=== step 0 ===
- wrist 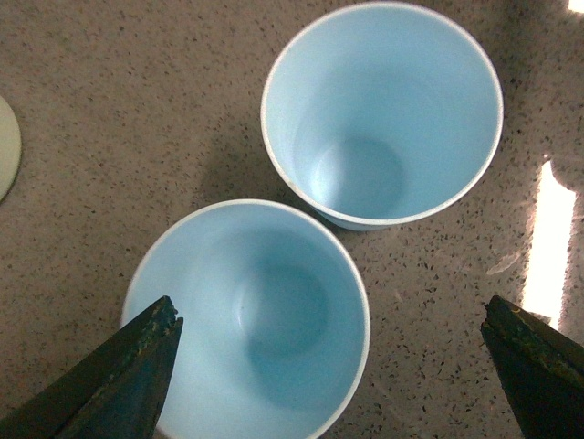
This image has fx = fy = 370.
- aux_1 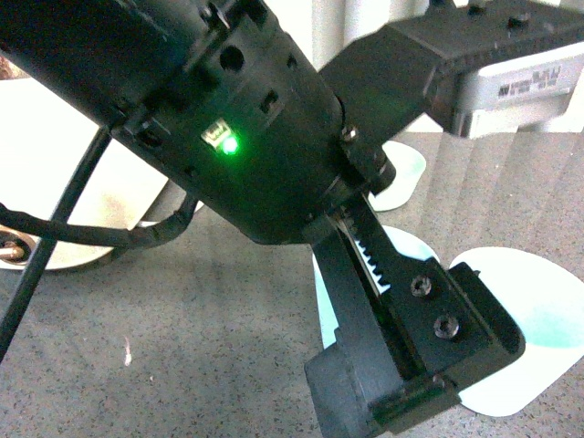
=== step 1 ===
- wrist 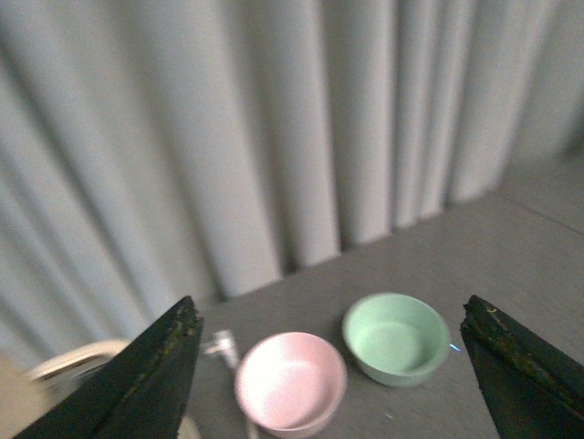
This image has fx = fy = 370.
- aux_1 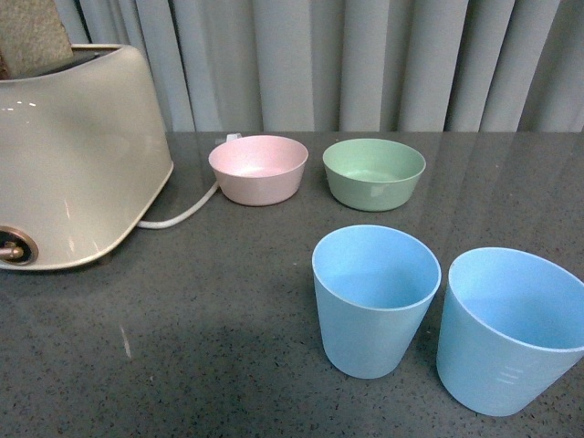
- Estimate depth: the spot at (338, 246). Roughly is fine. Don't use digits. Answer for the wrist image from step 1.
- Twenty-five inches.
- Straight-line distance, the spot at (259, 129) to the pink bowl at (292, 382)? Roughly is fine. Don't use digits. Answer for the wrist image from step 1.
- Thirteen inches.
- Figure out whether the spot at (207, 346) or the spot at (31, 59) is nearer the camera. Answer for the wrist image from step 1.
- The spot at (31, 59).
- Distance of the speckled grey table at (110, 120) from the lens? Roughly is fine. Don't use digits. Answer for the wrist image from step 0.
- Nine inches.
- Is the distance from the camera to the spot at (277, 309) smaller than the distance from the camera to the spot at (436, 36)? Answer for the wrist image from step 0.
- No.
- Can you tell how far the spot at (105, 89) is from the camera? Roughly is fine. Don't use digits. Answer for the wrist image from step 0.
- Nine inches.
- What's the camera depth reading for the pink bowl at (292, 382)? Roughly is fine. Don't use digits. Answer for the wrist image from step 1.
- Seventeen inches.
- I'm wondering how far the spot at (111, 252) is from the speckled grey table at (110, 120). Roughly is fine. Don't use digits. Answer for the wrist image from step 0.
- Three inches.
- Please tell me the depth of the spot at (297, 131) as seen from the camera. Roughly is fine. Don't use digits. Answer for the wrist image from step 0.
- Six inches.
